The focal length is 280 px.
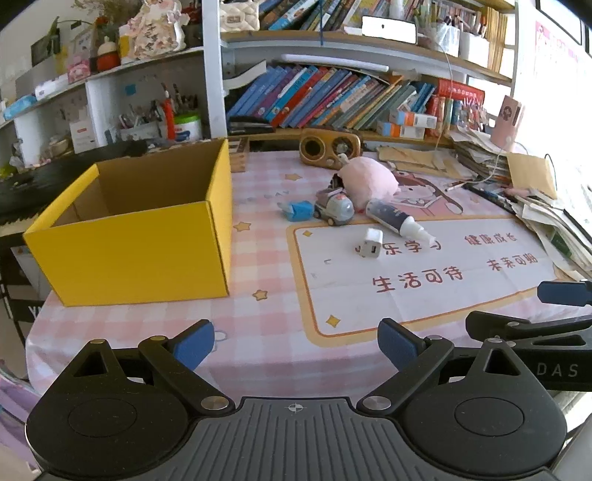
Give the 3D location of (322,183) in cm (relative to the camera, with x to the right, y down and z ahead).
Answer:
(4.9, -14.1, 53.1)

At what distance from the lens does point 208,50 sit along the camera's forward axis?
0.505 metres

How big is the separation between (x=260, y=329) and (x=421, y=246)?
0.843ft

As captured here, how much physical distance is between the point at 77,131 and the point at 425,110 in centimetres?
115.3

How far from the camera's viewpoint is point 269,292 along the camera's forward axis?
0.997 ft

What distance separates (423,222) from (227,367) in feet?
1.220

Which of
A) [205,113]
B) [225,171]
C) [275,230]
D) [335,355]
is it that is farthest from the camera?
[205,113]

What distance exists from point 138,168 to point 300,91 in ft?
1.679

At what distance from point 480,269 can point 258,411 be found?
39.2 centimetres

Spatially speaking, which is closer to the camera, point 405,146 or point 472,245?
point 472,245

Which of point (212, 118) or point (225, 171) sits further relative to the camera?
point (212, 118)

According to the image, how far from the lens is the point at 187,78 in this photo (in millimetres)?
760

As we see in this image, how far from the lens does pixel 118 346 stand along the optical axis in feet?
0.770

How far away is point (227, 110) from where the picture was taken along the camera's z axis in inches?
27.81

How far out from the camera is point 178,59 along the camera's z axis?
70.1cm

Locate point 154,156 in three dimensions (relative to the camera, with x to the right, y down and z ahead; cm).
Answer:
(-22.4, -15.6, 37.4)

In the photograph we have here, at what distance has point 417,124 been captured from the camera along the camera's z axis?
0.705 meters

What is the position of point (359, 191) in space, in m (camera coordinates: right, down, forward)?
(0.096, -0.099, 0.412)

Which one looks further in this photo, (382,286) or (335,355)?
(382,286)

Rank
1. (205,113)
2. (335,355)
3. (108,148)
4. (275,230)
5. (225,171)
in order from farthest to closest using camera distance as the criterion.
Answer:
(205,113) → (108,148) → (275,230) → (225,171) → (335,355)

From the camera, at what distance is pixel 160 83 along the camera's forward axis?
754 millimetres

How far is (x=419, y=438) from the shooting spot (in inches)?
1.75

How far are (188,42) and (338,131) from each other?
476 millimetres
